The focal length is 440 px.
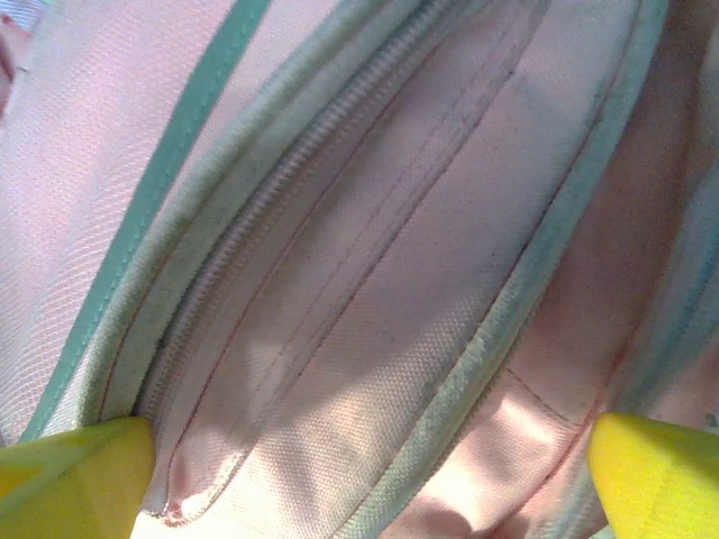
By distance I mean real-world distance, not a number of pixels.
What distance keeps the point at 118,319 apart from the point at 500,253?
3.08 inches

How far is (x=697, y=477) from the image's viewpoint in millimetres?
64

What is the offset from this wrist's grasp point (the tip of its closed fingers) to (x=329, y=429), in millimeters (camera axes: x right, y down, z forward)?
(-8, 0, 5)

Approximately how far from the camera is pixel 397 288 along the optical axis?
95 millimetres

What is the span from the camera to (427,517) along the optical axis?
0.380 feet

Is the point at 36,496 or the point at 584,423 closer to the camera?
the point at 36,496

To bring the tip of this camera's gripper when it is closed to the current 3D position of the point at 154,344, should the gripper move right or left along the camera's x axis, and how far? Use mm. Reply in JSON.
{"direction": "left", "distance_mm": 44}

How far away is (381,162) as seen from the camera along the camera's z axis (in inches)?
3.69

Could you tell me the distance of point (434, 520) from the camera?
0.116m

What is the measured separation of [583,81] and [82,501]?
0.123 m

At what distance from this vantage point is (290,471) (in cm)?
10.0

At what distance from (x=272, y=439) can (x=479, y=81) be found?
0.092 meters

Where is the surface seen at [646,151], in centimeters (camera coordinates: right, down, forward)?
(6.5, -2.8, 9.9)

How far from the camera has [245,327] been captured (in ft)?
0.328

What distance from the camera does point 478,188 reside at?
0.305 ft

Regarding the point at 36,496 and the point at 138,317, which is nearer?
the point at 36,496

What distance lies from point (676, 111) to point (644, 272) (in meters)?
0.037

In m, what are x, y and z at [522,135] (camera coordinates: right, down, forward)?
(0.034, -0.029, 0.092)

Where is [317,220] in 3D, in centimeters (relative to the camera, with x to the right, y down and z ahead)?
(-1.0, -1.2, 9.6)

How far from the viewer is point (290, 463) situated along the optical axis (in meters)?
0.100

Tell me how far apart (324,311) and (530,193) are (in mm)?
51

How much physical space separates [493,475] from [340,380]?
0.157 ft

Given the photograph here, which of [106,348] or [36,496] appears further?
[106,348]

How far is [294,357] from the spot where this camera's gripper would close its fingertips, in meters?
0.024
